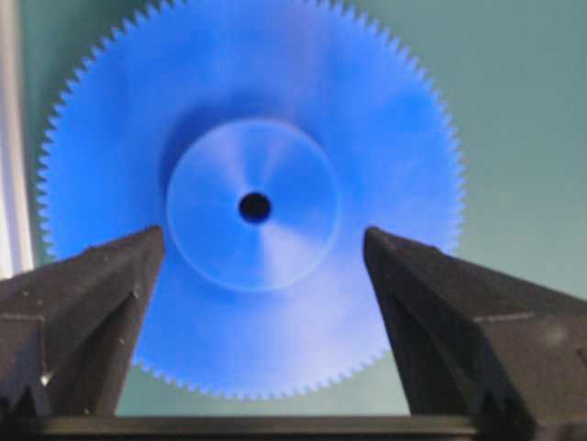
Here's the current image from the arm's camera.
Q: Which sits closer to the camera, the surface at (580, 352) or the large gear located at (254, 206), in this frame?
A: the surface at (580, 352)
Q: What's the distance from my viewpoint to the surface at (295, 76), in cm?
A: about 21.4 cm
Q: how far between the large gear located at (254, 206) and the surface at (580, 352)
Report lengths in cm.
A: about 14.5 cm
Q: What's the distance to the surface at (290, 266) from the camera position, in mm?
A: about 217 mm
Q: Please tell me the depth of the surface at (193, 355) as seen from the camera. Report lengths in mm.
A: about 230 mm
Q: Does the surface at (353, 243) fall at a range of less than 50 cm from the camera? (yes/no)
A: yes
